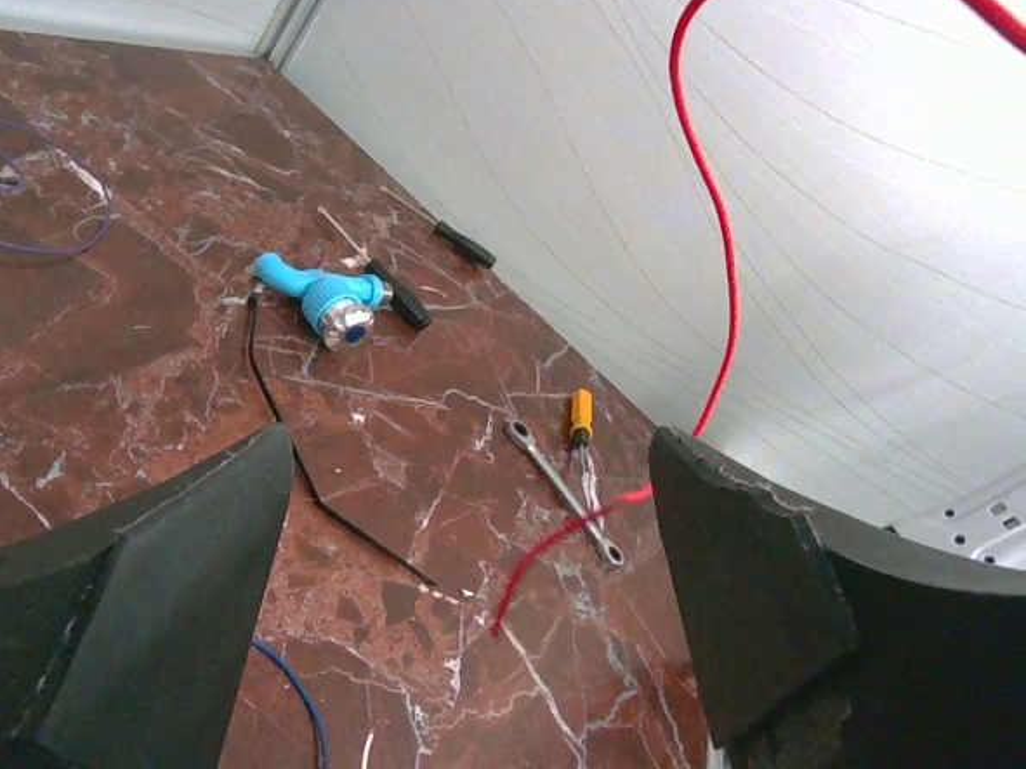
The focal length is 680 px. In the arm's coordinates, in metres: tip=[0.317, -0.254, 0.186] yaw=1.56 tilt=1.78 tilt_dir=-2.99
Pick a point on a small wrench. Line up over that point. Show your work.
Small wrench: pixel (518, 431)
Where the gripper would land: (127, 754)
Gap right in the image ~ 0.195 m
Gap up in the image ~ 0.301 m
Image right, in the arm's axes = (cos(yaw), sin(yaw)) = (cos(1.56), sin(1.56)) = (0.011, 1.000)
Image up, in the arm's axes = (-sin(yaw), cos(yaw)) = (-1.000, 0.011)
Move = gap right * image right + gap up * image up = 0.195 * (0.011, 1.000) + 0.301 * (-1.000, 0.011) = (-0.299, 0.198) m
Goal = tip + move = (0.317, -0.254) + (-0.299, 0.198) = (0.018, -0.056) m
Distance to move = sqrt((-0.299)**2 + 0.198**2) = 0.359 m
Lined up to begin with (within 0.02 m)? 0.359 >= 0.02, so no
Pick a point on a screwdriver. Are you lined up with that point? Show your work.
Screwdriver: pixel (407, 304)
Where the gripper would land: (127, 754)
Gap right in the image ~ 0.074 m
Gap up in the image ~ 0.362 m
Image right, in the arm's axes = (cos(yaw), sin(yaw)) = (cos(1.56), sin(1.56)) = (0.011, 1.000)
Image up, in the arm's axes = (-sin(yaw), cos(yaw)) = (-1.000, 0.011)
Move = gap right * image right + gap up * image up = 0.074 * (0.011, 1.000) + 0.362 * (-1.000, 0.011) = (-0.361, 0.078) m
Goal = tip + move = (0.317, -0.254) + (-0.361, 0.078) = (-0.044, -0.176) m
Distance to move = sqrt((-0.361)**2 + 0.078**2) = 0.369 m
Lined up (within 0.02 m)? 0.369 >= 0.02, so no
